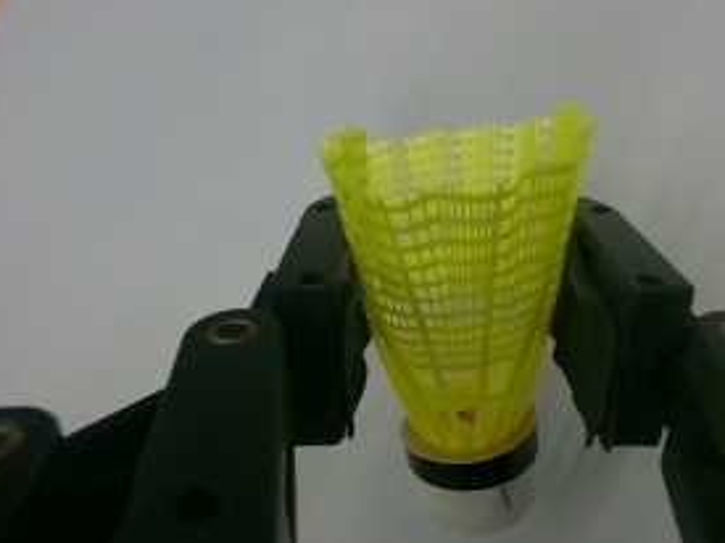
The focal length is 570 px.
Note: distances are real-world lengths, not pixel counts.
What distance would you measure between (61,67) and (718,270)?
258 millimetres

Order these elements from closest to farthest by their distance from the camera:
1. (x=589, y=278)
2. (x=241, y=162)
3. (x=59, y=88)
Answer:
(x=589, y=278) < (x=241, y=162) < (x=59, y=88)

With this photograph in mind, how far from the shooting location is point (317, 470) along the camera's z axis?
6.54 inches

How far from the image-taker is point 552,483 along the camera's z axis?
0.138m

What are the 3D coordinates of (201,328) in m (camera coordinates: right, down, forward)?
(-0.021, 0.008, 0.079)

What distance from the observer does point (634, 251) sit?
0.084 meters

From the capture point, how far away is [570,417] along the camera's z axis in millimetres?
139

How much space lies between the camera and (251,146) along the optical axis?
199 millimetres

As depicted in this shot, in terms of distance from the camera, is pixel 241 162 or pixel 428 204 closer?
pixel 428 204

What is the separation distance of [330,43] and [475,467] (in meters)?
0.150

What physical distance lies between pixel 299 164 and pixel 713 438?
0.148 m

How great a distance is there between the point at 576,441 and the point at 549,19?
11.7cm

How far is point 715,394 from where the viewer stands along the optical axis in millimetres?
65

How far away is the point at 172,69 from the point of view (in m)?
0.222

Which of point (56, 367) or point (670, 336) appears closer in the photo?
point (670, 336)

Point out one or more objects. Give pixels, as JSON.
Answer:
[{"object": "mesh skirt", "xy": [460, 291]}]

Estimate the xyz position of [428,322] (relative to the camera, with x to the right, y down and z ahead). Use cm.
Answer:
(1.1, 0.8, 9.0)

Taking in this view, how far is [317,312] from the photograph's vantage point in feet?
0.267
